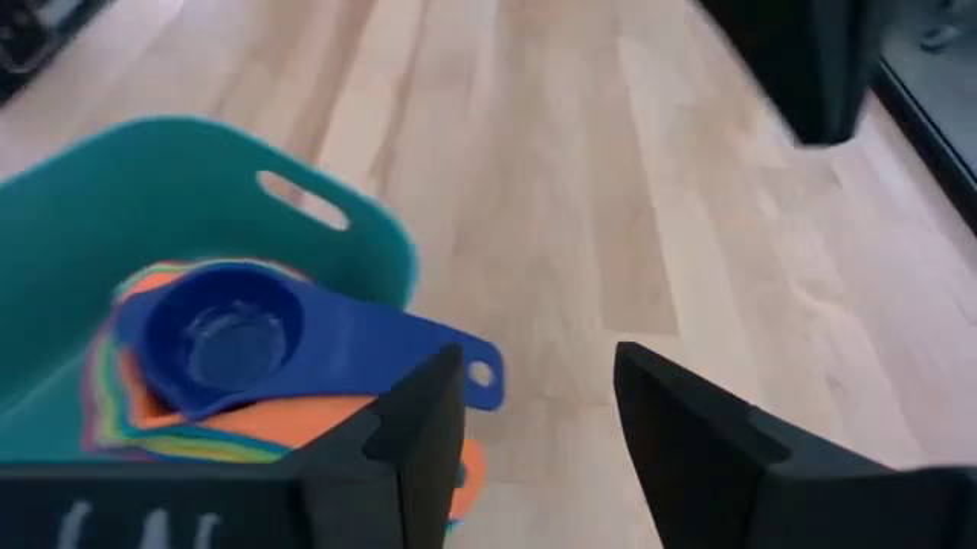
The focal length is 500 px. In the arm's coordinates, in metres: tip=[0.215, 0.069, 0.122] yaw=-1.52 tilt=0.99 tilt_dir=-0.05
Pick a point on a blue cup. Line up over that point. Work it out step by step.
Blue cup: pixel (216, 336)
Going straight down, the gripper lands at: (467, 495)
Error right in the picture ≈ -0.101 m
Error up in the picture ≈ 0.038 m
Picture right, in the arm's axes = (cos(yaw), sin(yaw)) = (cos(-1.52), sin(-1.52)) = (0.051, -0.999)
Picture up, in the arm's axes = (-sin(yaw), cos(yaw)) = (0.999, 0.051)
Move = error right · picture right + error up · picture up = -0.101 · (0.051, -0.999) + 0.038 · (0.999, 0.051) = (0.033, 0.103) m
Goal = tip + move = (0.215, 0.069) + (0.033, 0.103) = (0.248, 0.172) m
Distance to move = √(0.033² + 0.103²) = 0.108 m
Already lined up (within 0.02 m)? 0.108 ≥ 0.02, so no
